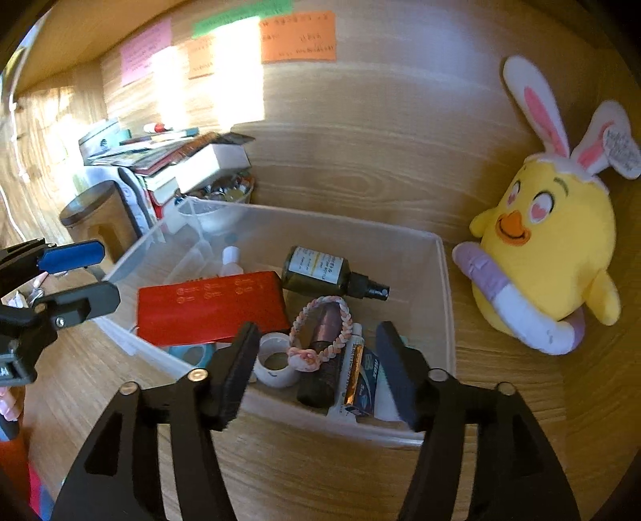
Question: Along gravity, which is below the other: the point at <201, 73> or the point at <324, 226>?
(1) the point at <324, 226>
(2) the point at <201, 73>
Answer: (1)

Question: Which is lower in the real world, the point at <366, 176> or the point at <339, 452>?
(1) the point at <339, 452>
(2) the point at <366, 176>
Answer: (1)

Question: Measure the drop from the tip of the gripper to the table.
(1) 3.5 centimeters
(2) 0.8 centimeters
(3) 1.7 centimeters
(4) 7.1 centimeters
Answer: (4)

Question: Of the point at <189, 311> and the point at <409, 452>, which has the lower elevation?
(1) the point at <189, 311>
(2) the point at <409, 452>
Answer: (2)

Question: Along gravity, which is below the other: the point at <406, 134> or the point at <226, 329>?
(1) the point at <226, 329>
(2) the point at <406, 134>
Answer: (1)

